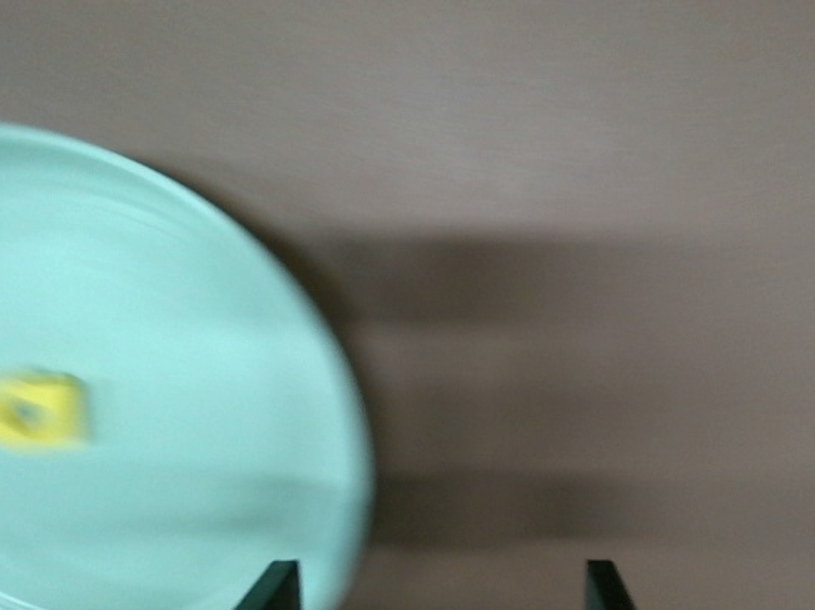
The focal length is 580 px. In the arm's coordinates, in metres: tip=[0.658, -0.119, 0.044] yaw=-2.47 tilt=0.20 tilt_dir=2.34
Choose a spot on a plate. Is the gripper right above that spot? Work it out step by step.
Plate: pixel (186, 444)
Going straight down, the gripper lands at: (449, 490)
Gap right in the image: about -0.092 m
Gap up in the image: about 0.023 m
Image right, in the arm's axes = (cos(yaw), sin(yaw)) = (cos(-2.47), sin(-2.47)) = (-0.783, -0.622)
Image up, in the arm's axes = (-sin(yaw), cos(yaw)) = (0.622, -0.783)
Move = gap right * image right + gap up * image up = -0.092 * (-0.783, -0.622) + 0.023 * (0.622, -0.783) = (0.086, 0.039) m
New position = tip + move = (0.658, -0.119) + (0.086, 0.039) = (0.744, -0.080) m
Length of the move = sqrt(0.086^2 + 0.039^2) = 0.094 m
Lined up (within 0.02 m)? 0.094 >= 0.02, so no
